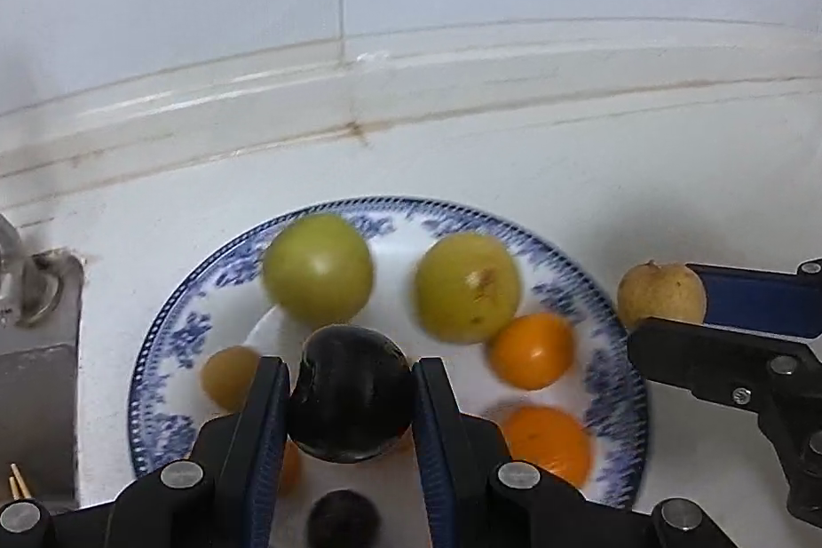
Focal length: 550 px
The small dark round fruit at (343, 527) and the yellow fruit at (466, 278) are 0.106 m apart.
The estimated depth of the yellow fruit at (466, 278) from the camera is 0.212 m.
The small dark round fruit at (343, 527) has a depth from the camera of 0.163 m.
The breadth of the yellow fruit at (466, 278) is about 0.044 m.
